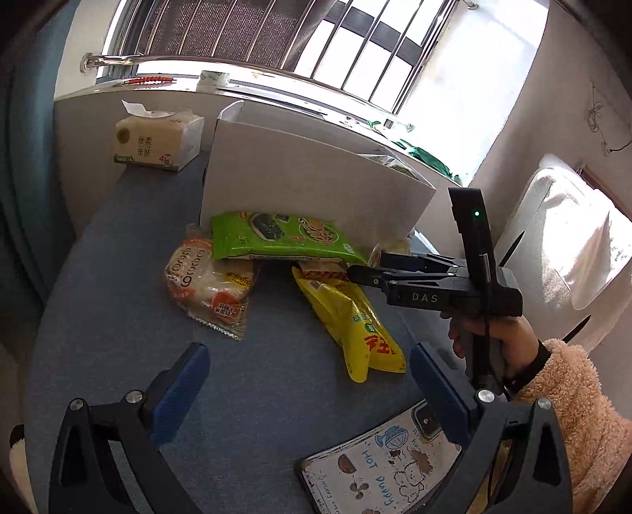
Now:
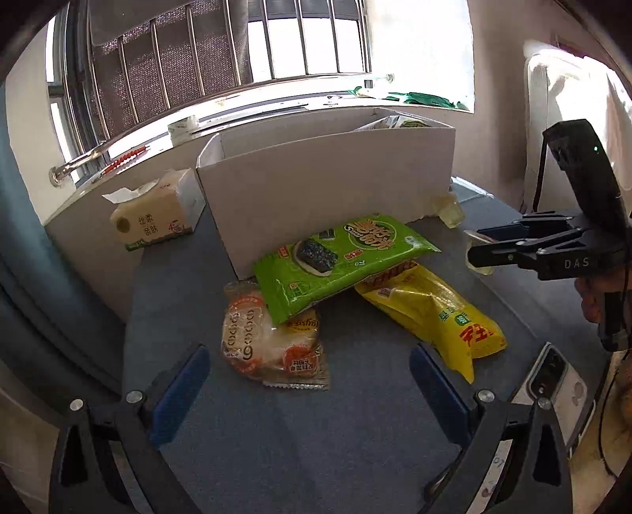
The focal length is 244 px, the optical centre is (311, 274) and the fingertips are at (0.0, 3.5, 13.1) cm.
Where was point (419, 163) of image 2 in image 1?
[392, 203]
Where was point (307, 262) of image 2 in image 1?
[259, 228]
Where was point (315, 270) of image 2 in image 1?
[262, 235]
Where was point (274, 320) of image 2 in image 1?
[216, 260]
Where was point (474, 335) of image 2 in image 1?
[377, 345]
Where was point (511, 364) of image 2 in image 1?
[405, 388]
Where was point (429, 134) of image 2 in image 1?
[411, 184]
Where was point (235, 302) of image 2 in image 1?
[192, 239]
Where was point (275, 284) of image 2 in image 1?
[226, 234]
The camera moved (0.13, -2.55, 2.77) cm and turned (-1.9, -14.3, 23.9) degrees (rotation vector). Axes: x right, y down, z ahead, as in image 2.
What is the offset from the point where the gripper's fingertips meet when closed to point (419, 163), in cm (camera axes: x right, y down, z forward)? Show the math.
Match in image 1: (392, 203)
Lens distortion: too large to triangulate
Estimated depth: about 22.9 cm
Right of the camera: about 11.9 cm
Down from the camera: about -12.2 cm
From the fingertips = (right, down, depth) - fingertips = (11.9, -12.2, 22.9) - (0.0, 3.5, 13.1) = (11.9, -15.7, 9.8) cm
Between the fingers? no
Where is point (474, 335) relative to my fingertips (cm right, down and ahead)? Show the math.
Match in image 1: (377, 345)
Lens distortion: too large to triangulate
Estimated depth: about 13.6 cm
Right of the camera: about 11.2 cm
Down from the camera: about 4.2 cm
From the fingertips = (right, down, depth) - fingertips = (11.2, 4.2, 13.6) - (0.0, 3.5, 13.1) = (11.2, 0.7, 0.5) cm
Between the fingers? no
